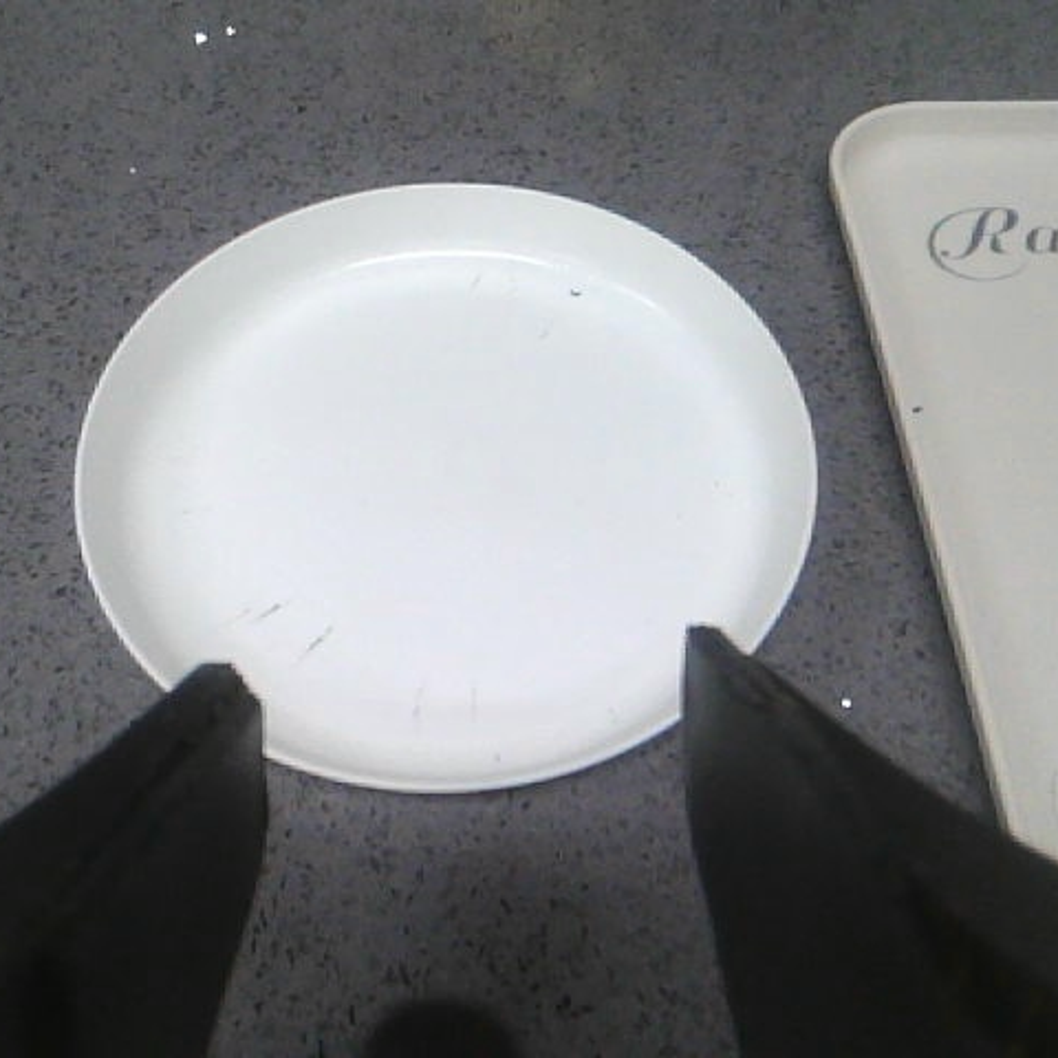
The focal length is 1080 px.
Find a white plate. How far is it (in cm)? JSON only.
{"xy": [428, 461], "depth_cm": 29.3}
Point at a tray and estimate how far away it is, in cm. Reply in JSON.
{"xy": [1006, 225], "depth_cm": 33.3}
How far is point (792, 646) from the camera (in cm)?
26.0
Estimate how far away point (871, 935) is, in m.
0.080
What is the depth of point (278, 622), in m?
0.265
